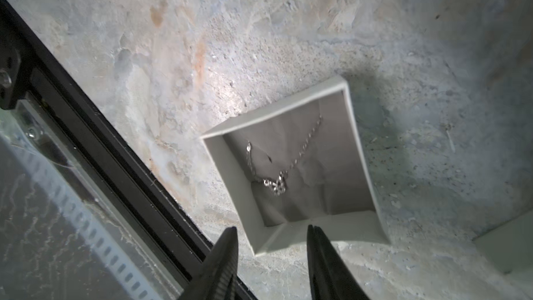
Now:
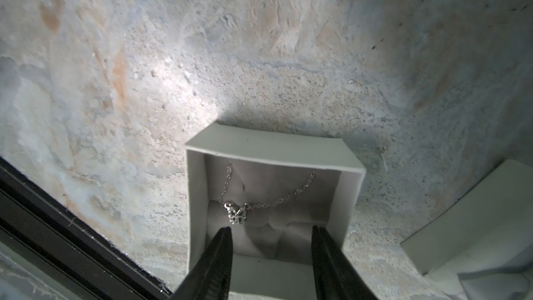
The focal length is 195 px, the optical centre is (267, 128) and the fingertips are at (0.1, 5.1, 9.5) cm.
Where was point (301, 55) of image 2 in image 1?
[357, 30]
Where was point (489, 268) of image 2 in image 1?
out of view
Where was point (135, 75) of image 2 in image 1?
[211, 58]
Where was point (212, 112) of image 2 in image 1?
[272, 88]
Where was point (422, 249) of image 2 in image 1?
[503, 248]
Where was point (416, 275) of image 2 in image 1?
[495, 283]
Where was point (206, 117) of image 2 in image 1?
[266, 93]
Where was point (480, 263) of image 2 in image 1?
out of view
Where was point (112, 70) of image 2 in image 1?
[195, 55]
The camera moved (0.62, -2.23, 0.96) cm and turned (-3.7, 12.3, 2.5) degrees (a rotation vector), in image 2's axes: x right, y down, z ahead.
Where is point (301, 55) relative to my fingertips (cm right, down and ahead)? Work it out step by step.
Match in image 1: (357, 30)
Lens distortion: small, but non-square pixels can throw off triangulation
Depth ≈ 9.7 cm
Right of the camera ≈ 1.6 cm
Down from the camera ≈ -3.4 cm
From the fingertips = (right, down, depth) - fingertips = (1.6, -3.4, 9.7) - (0.1, 5.1, 9.5) = (1.5, -8.5, 0.2) cm
If I closed now, would that point be between the fingertips? no
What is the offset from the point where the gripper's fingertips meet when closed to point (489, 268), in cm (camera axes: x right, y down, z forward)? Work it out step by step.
Match in image 1: out of view, so can't triangulate
Depth ≈ 9.5 cm
Right of the camera ≈ 10.8 cm
Down from the camera ≈ 6.4 cm
From the fingertips = (right, down, depth) - fingertips = (10.8, 6.4, 9.5) - (0.1, 5.1, 9.5) = (10.7, 1.3, 0.0) cm
If I closed now, would that point be between the fingertips? no
